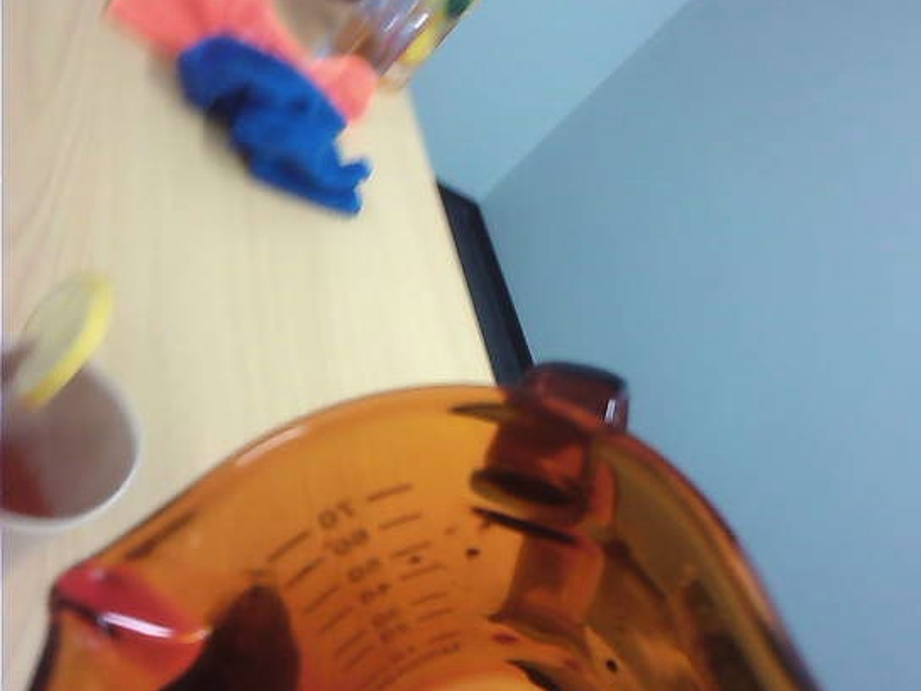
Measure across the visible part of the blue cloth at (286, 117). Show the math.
Physical size ≈ 7.6 cm
Opposite edges: (245, 153), (318, 90)
Size in the image = √((318 − 245)² + (153 − 90)²) = 96 px
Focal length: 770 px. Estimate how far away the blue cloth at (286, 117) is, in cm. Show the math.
Depth = focal length × physical size ÷ size in the image = 770 × 7.6 ÷ 96 = 61.0 cm
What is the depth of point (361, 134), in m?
0.79
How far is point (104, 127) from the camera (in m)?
0.53
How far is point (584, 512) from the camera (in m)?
0.08
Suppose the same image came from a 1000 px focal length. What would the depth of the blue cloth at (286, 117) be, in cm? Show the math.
Depth = focal length × physical size ÷ size in the image = 1000 × 7.6 ÷ 96 = 79.2 cm
